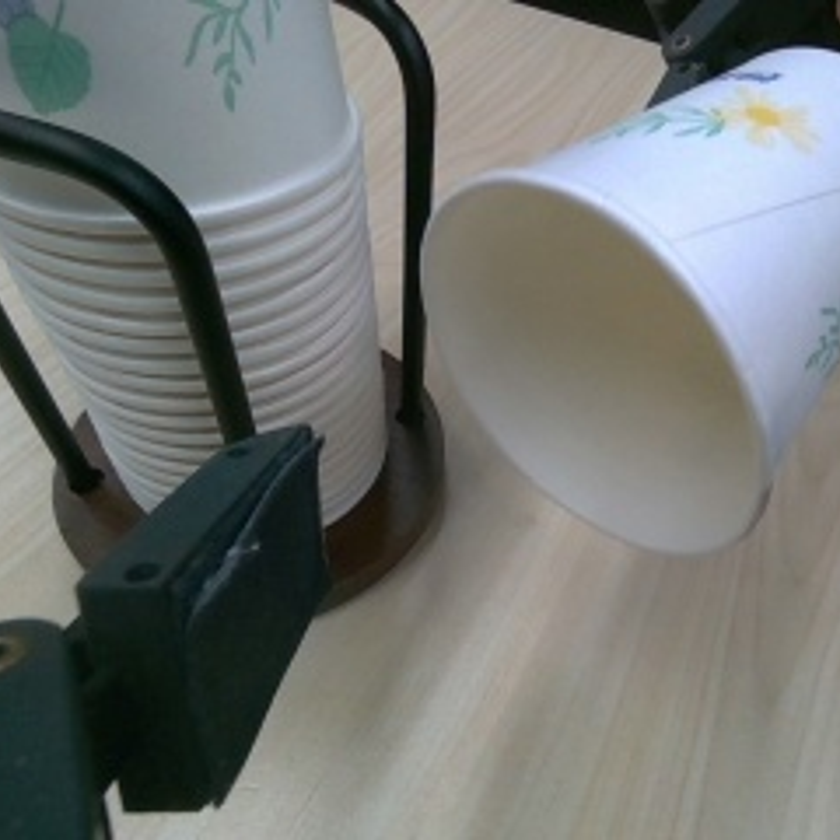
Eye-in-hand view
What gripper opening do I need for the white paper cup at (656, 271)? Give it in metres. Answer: About 0.060 metres.
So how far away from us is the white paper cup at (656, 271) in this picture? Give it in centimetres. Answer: About 9.7 centimetres.
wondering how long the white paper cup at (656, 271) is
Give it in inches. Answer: About 3.5 inches.
